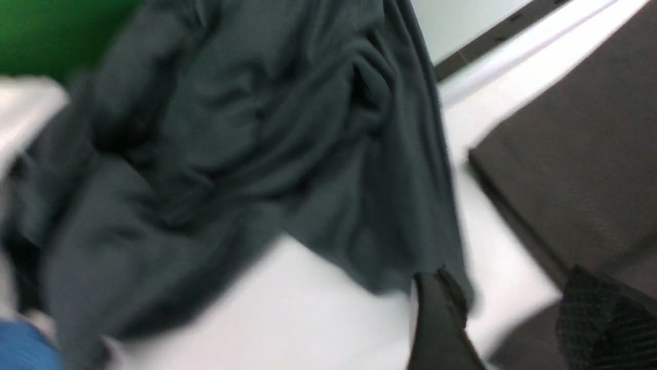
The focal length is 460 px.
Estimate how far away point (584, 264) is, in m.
0.180
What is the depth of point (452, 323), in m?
0.091
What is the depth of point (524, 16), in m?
0.205
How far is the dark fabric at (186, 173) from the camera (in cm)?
20.7
